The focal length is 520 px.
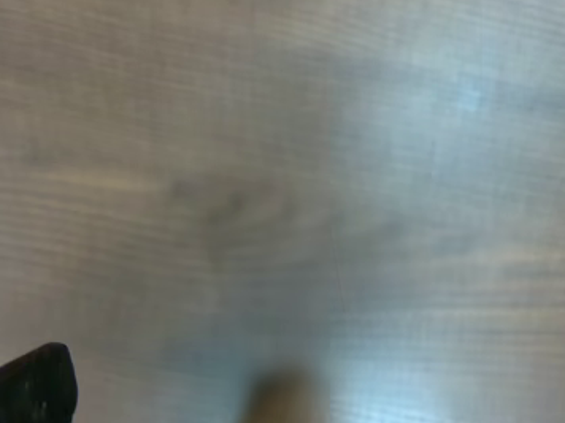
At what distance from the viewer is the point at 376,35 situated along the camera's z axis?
0.953 ft

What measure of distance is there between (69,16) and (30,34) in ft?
0.084

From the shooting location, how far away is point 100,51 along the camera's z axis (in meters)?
0.311

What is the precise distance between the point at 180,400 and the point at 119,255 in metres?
0.099

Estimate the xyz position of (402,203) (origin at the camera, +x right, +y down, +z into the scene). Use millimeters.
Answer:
(72, -5, 303)

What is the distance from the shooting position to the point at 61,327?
1.118 feet

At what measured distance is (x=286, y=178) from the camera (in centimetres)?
30.9

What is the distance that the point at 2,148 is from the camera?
328 millimetres

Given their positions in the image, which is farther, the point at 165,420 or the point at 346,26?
the point at 165,420

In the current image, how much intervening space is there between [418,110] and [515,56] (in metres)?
0.063

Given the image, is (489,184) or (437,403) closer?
(489,184)

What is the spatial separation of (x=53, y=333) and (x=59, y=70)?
16.4 centimetres

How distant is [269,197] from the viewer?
0.312 metres

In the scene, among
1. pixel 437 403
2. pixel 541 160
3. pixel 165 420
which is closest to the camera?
pixel 541 160

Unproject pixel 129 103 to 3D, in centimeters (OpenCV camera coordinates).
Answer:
(-9.0, -6.4, 31.4)

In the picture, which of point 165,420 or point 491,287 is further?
point 165,420

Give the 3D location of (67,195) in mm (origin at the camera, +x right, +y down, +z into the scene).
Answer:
(-130, -10, 327)

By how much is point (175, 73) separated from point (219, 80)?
27 millimetres

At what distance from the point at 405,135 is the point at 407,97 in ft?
0.073

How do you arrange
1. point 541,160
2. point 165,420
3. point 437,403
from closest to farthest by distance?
point 541,160
point 437,403
point 165,420

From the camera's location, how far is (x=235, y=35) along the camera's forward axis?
0.986 feet

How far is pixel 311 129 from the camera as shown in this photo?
30.3 centimetres

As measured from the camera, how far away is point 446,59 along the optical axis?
287 millimetres
